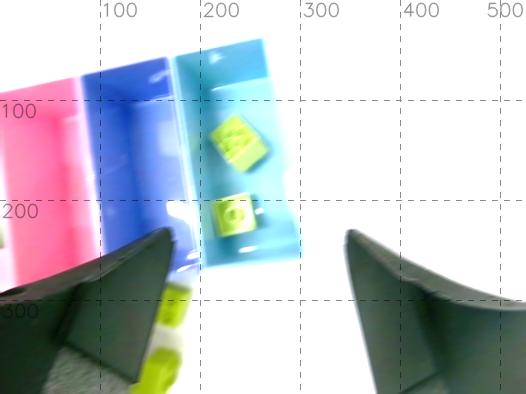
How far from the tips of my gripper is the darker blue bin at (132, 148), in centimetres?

21.1 cm.

